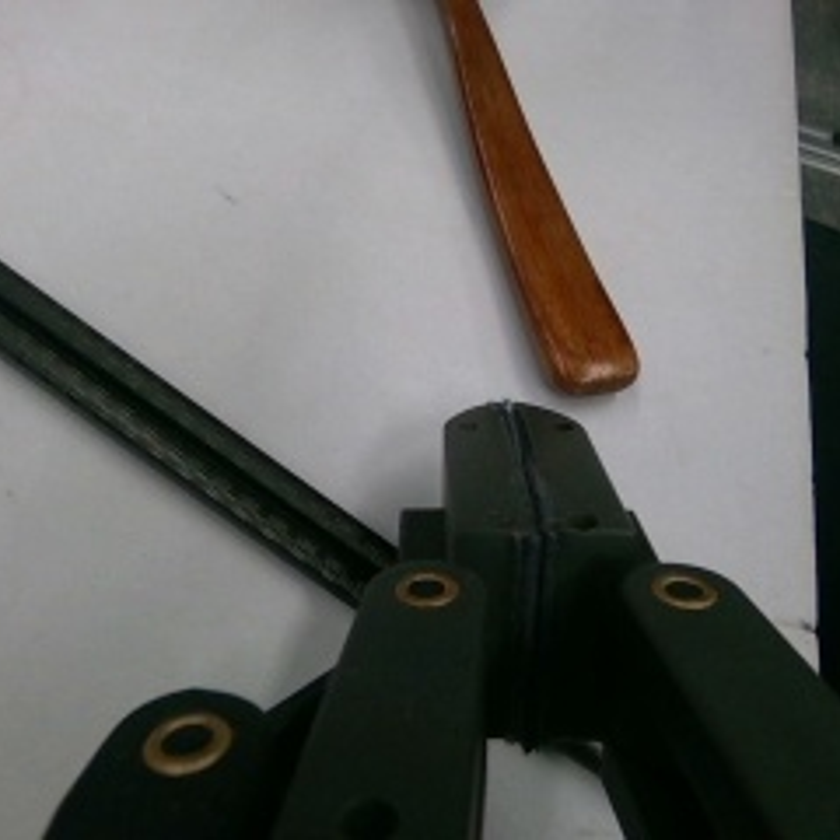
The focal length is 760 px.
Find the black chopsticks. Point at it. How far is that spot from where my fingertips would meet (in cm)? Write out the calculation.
Where the fingertips would meet: pixel (505, 470), depth ≈ 11.4 cm
Black chopsticks: pixel (15, 323), depth ≈ 11.5 cm
Ahead = object depth - fingertip depth = 11.5 - 11.4 = 0.1 cm
Right of the fingertips ≈ -7.4 cm
Down from the fingertips ≈ -2.2 cm
Straight-line distance = √(ahead² + right² + down²) = √(0.1² + (-7.4)² + (-2.2)²) = 7.7 cm
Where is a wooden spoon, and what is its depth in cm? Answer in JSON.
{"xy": [533, 225], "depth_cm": 13.2}
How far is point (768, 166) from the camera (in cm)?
15.9
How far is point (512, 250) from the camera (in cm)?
13.0
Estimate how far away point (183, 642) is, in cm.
10.0
